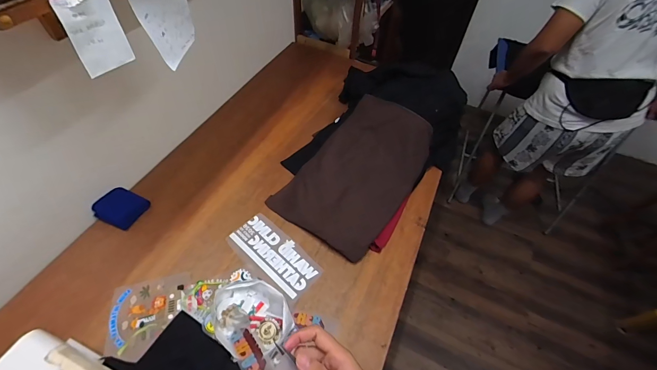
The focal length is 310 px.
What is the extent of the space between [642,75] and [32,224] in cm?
216.6

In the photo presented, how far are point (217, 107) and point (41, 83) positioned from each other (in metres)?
0.592

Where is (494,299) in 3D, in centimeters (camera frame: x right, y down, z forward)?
(91.2, 62.7, 172.2)

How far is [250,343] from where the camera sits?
0.738 meters

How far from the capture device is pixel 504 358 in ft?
5.007

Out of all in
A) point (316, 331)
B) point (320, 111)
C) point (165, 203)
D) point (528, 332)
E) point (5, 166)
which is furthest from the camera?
point (528, 332)

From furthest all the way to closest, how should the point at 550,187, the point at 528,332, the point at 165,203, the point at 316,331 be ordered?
1. the point at 550,187
2. the point at 528,332
3. the point at 165,203
4. the point at 316,331

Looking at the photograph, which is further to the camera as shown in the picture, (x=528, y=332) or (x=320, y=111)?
(x=528, y=332)

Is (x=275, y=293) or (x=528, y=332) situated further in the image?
(x=528, y=332)

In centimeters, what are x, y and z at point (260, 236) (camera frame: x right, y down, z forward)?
(-20.3, 15.5, 94.0)

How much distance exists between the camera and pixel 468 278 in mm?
1766

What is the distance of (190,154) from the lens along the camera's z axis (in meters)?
1.137

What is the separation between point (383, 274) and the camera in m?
0.886

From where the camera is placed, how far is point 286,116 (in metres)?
1.290

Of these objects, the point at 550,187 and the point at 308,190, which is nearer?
the point at 308,190

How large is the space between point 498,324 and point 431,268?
0.424m

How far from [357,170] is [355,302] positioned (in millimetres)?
397

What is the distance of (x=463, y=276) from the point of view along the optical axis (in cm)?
176.5

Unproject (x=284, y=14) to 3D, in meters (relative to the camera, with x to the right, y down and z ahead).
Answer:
(-0.211, -0.819, 1.513)

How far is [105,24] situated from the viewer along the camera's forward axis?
1.527 feet

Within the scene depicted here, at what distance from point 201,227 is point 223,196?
125 millimetres

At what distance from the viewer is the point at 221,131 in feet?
4.038

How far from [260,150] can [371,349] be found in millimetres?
749
